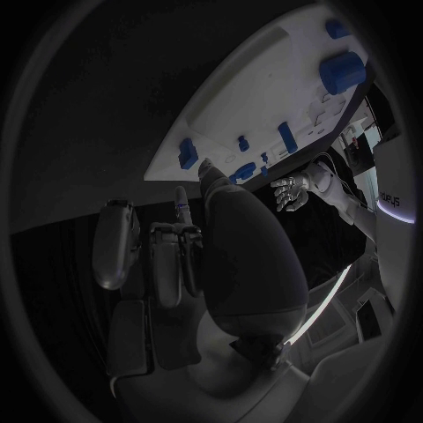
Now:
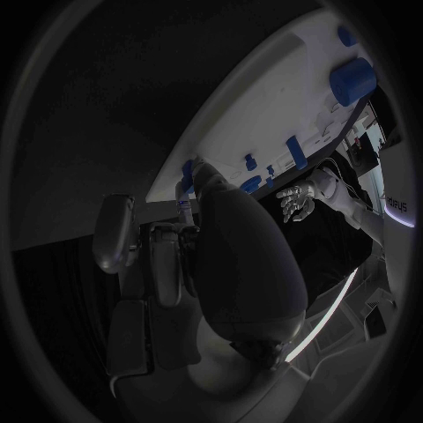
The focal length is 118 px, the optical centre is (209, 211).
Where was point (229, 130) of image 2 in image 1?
[222, 111]
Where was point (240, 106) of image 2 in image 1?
[231, 89]
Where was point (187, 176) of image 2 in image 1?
[183, 153]
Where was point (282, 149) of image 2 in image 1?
[274, 135]
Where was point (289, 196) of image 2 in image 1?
[283, 187]
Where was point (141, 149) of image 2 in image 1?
[142, 126]
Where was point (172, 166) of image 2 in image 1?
[170, 145]
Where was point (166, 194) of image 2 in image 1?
[163, 173]
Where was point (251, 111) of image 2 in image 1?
[242, 95]
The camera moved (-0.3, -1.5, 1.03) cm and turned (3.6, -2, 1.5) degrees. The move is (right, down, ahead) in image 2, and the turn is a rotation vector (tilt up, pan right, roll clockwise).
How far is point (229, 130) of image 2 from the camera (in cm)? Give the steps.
In image 1: (222, 111)
Lens distortion: too large to triangulate
Depth by eye ≈ 8.8 cm
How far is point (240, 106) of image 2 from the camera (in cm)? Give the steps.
In image 1: (231, 89)
Lens distortion: too large to triangulate
Depth by eye ≈ 6.8 cm
